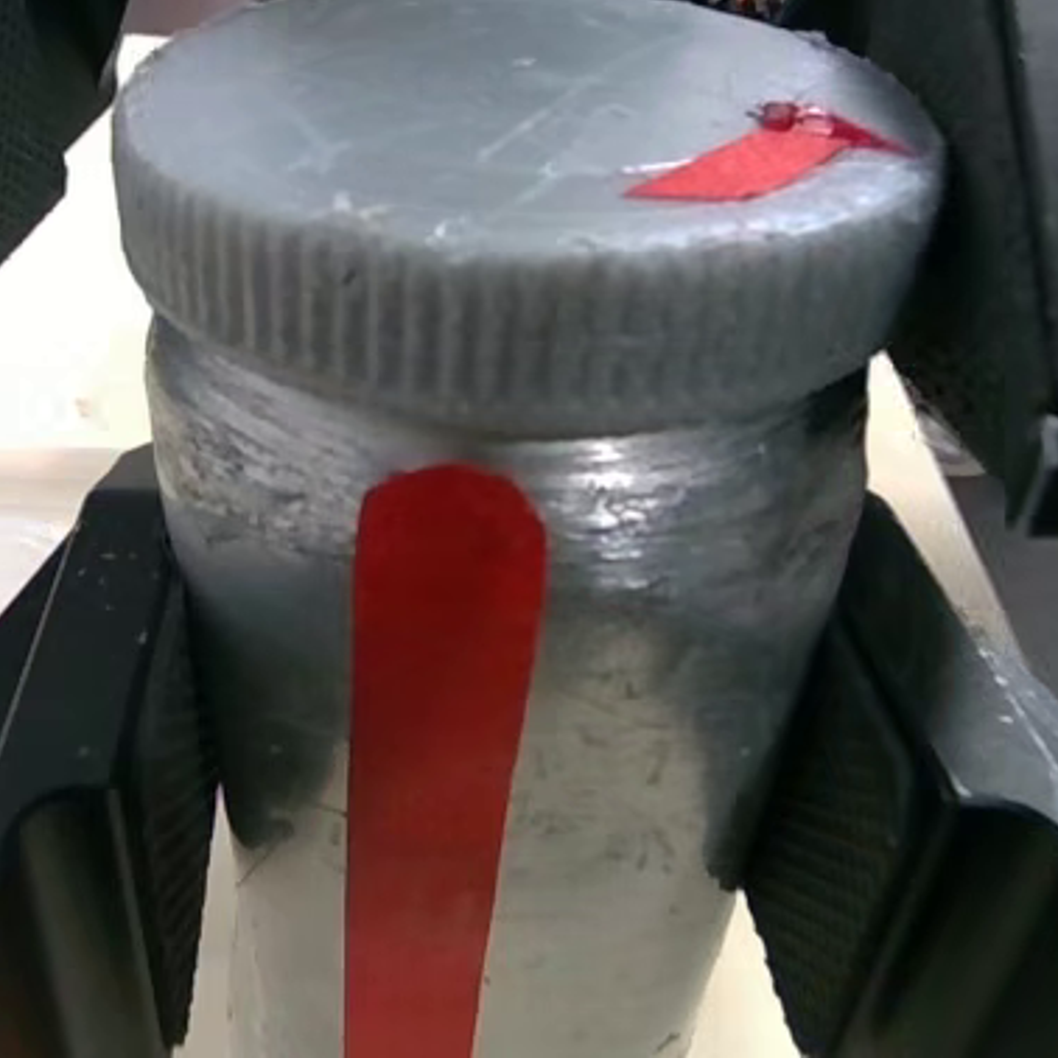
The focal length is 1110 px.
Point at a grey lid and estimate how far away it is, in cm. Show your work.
Position in the image: (373, 177)
Edge pixels: (121, 208), (933, 208)
Apparent size = 933 - 121 = 812 px
Physical size ~ 4.3 cm
Depth = focal length * physical size / apparent size = 1110 * 4.3 / 812 = 5.9 cm
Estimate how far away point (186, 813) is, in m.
0.071
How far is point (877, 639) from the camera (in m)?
0.065
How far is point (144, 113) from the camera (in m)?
0.061
